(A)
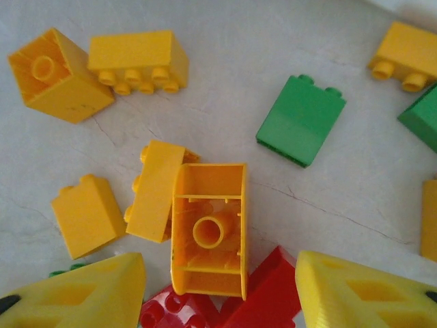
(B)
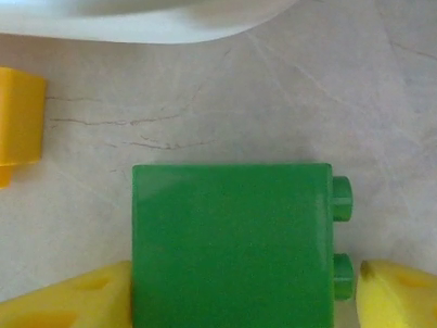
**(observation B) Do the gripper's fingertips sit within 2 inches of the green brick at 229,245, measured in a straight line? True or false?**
True.

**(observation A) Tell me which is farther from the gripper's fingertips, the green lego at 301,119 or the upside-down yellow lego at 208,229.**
The green lego.

